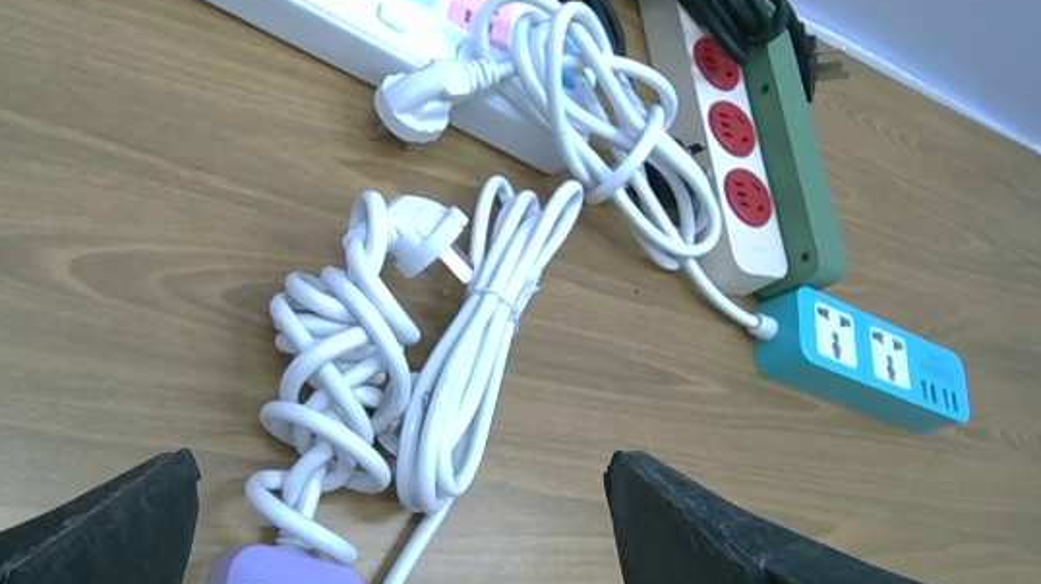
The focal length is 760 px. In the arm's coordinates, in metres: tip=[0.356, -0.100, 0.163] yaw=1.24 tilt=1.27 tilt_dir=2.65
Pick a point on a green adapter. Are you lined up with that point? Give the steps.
Green adapter: at (811, 236)
Going straight down, the gripper lands at: (251, 544)
Error right in the image: about 0.299 m
Error up in the image: about 0.184 m
Image right, in the arm's axes = (cos(yaw), sin(yaw)) = (cos(1.24), sin(1.24)) = (0.325, 0.946)
Image up, in the arm's axes = (-sin(yaw), cos(yaw)) = (-0.946, 0.325)
Move = error right * image right + error up * image up = 0.299 * (0.325, 0.946) + 0.184 * (-0.946, 0.325) = (-0.077, 0.343) m
Target = tip + move = (0.356, -0.100) + (-0.077, 0.343) = (0.279, 0.243) m
Length of the move = sqrt((-0.077)^2 + 0.343^2) = 0.352 m
Lined up (within 0.02 m)? 0.352 >= 0.02, so no
